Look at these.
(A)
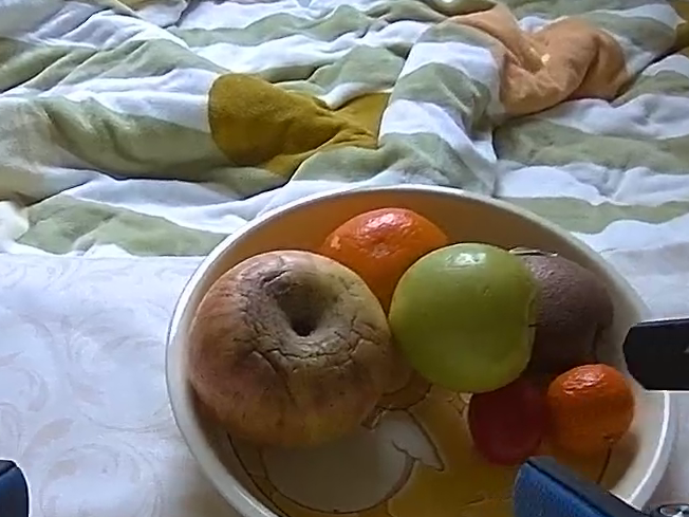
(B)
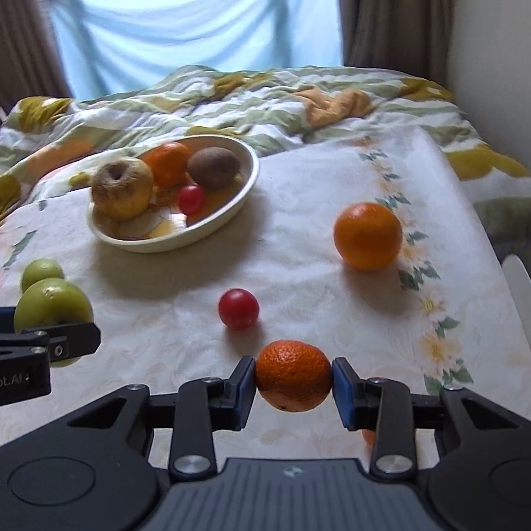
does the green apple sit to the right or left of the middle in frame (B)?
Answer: left
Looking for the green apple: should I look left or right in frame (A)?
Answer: right
